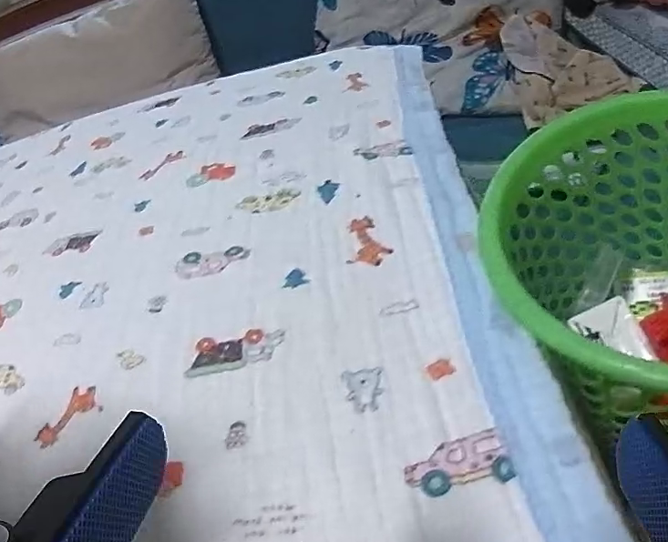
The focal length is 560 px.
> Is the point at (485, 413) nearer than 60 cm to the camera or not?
yes
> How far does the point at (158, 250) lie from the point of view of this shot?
40.3 cm
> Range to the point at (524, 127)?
105.0 cm
